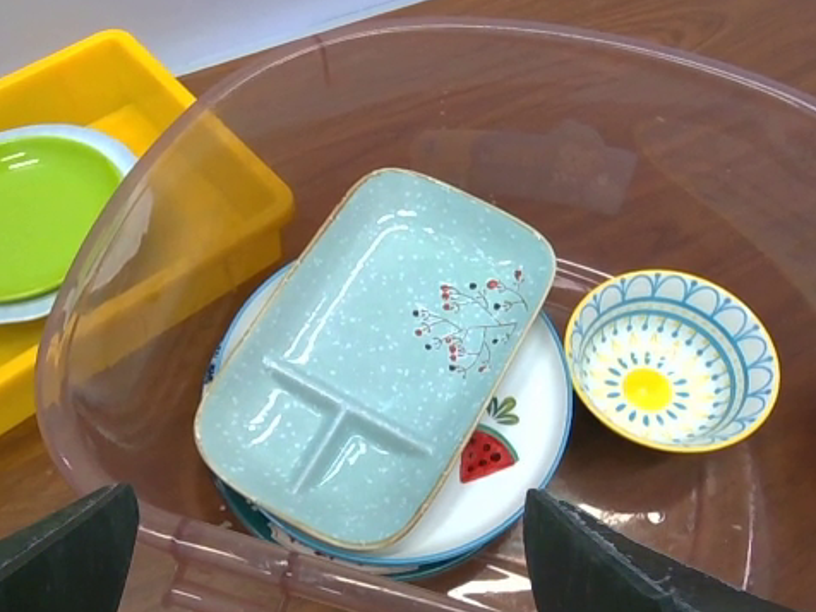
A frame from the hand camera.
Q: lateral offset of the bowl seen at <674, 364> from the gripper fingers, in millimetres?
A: 213 millimetres to the right.
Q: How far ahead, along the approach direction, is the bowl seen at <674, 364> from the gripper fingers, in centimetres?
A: Approximately 22.3 centimetres.
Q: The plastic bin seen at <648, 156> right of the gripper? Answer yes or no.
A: Yes.
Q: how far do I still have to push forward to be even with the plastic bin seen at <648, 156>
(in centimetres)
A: Approximately 29.7 centimetres.
